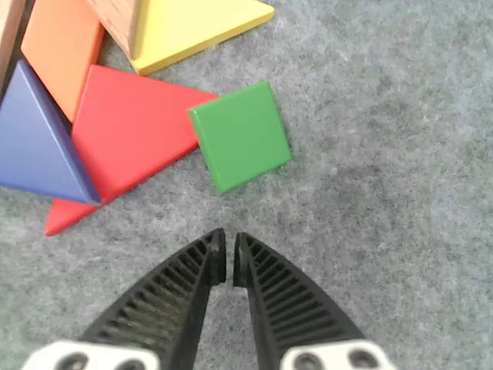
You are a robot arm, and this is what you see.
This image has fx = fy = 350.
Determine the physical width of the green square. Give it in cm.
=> 3.5 cm
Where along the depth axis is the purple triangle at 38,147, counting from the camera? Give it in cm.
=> 12.1 cm
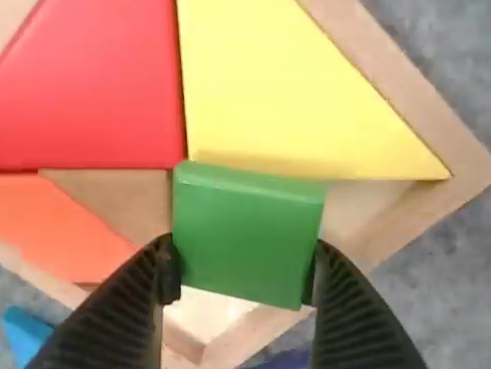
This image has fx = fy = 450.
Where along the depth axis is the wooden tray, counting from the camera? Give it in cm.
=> 12.3 cm
